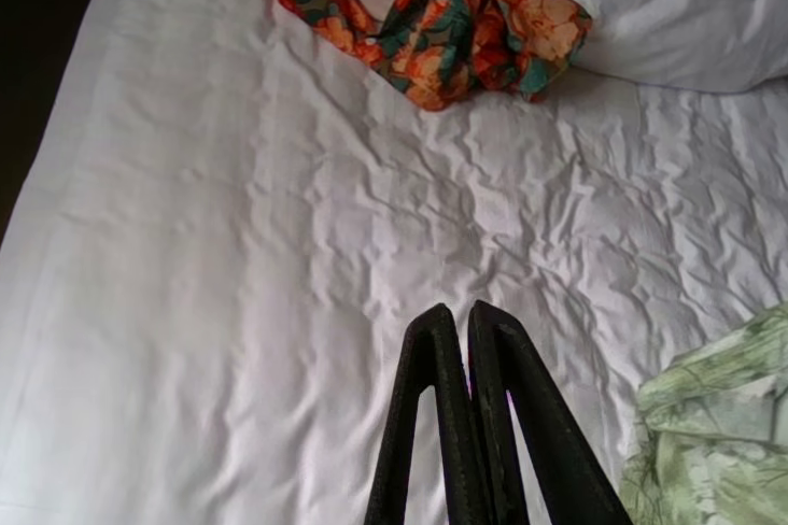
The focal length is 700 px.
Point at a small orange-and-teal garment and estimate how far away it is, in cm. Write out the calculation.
Location: (482, 28)
Edge pixels: (323, 36), (585, 36)
Size in the image = 585 − 323 = 262 px
Actual size ≈ 32.0 cm
Depth = focal length × actual size / size in the image = 700 × 32.0 / 262 = 85.5 cm
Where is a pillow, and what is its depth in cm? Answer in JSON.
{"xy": [707, 25], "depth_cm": 88.8}
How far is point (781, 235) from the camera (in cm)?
86.0
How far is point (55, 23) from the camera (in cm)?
158.8
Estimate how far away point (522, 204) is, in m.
0.809
